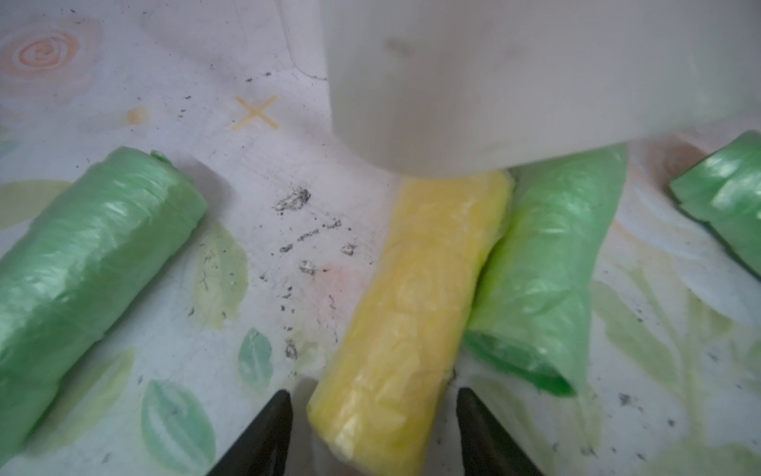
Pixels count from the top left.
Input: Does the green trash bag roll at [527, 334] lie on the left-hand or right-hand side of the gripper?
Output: Should be right.
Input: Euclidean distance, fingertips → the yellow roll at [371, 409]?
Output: approx 3 cm
